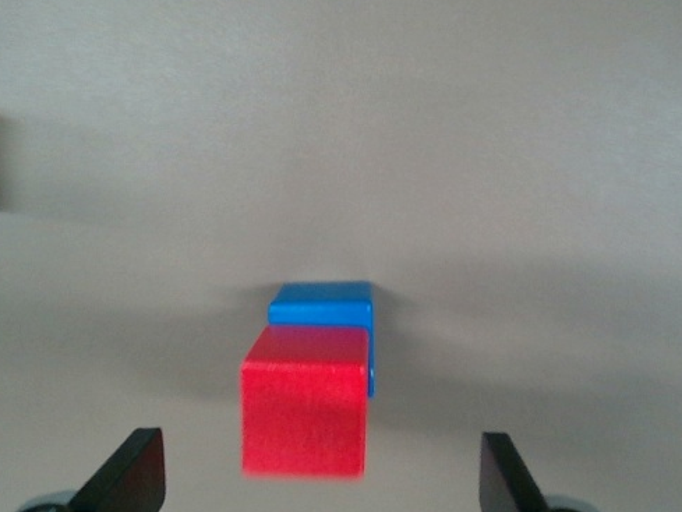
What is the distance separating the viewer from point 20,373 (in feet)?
1.04

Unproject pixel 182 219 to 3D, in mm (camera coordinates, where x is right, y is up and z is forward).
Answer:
(-87, 20, 299)

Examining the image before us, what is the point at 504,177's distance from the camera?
0.29 metres

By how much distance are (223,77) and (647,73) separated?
0.22 m

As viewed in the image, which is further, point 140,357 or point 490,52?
point 140,357

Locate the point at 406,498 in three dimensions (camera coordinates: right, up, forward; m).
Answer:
(0.039, -0.144, 0.320)

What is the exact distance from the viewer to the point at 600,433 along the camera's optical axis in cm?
30.8

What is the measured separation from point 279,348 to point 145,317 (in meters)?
0.12

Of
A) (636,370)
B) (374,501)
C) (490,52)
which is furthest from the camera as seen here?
(374,501)

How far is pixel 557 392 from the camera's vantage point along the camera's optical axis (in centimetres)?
30.5

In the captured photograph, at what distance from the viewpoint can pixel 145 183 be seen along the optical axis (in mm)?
296

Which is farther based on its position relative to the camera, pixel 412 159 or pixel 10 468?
pixel 10 468

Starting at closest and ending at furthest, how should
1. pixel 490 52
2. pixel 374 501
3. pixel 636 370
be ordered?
1. pixel 490 52
2. pixel 636 370
3. pixel 374 501

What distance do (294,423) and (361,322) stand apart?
2.48 inches

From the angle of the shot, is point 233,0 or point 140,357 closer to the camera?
point 233,0

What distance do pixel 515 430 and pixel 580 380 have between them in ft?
0.16

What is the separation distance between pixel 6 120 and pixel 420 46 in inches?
8.84

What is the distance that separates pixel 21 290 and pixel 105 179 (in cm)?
8.1

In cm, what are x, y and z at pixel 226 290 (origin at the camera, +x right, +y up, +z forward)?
(-6.3, -1.9, 30.4)

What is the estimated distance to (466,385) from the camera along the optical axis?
0.31m

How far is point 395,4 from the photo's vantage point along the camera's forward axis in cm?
27.5

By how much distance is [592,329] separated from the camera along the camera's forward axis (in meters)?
0.30

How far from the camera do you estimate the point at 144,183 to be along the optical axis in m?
0.30
